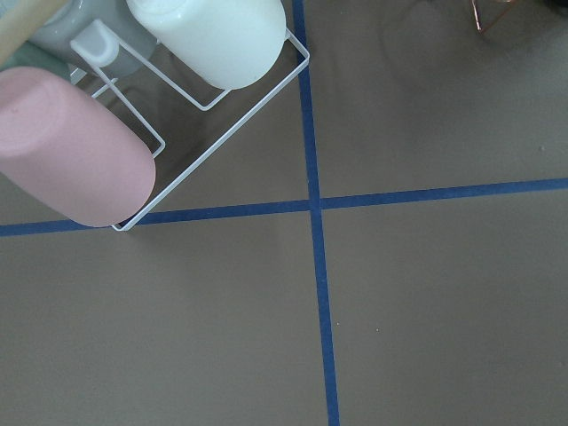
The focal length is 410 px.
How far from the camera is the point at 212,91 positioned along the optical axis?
368 millimetres

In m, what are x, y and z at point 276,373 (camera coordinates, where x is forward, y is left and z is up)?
(0.363, 0.007, -0.139)

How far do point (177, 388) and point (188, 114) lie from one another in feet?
0.794

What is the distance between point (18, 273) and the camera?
36.6 cm

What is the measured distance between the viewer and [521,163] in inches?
14.42

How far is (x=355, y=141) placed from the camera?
36.8 centimetres

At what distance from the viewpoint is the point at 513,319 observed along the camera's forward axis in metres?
0.363

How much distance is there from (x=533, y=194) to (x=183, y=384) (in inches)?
13.87

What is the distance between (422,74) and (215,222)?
0.746ft

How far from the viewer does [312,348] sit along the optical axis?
363mm

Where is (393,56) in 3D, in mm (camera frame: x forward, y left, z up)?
(369, -98, 142)

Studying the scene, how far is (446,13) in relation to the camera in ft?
1.213

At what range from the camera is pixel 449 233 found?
36.5cm

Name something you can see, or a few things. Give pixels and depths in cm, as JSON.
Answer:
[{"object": "mug rack", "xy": [134, 114], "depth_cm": 36.8}]

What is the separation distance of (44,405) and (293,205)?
28.2 cm
